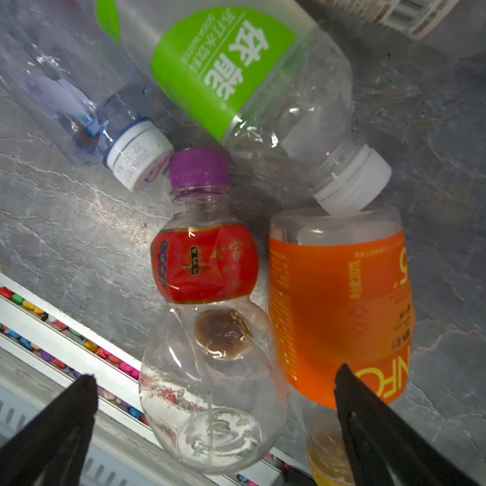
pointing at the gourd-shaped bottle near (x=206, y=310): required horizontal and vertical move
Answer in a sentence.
Translate 0.1 inches left and 0.0 inches up.
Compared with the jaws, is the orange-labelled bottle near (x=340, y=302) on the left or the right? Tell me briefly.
Easy: right.
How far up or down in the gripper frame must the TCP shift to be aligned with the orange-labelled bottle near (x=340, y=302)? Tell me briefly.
0.4 inches up in the tool frame.
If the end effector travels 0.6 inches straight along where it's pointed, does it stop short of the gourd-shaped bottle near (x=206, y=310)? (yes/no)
yes
